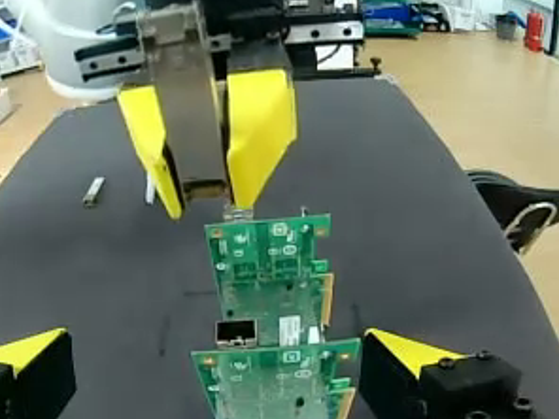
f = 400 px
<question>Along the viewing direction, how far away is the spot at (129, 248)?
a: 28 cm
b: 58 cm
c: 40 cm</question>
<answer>c</answer>
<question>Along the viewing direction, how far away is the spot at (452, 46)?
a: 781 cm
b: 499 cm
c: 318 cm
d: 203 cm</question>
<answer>c</answer>
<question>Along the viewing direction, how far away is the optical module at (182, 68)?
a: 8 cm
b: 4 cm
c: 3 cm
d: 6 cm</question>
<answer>a</answer>
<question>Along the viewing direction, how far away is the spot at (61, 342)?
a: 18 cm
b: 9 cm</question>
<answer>b</answer>
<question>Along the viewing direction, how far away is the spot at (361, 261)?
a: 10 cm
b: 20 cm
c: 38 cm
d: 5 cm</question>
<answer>c</answer>
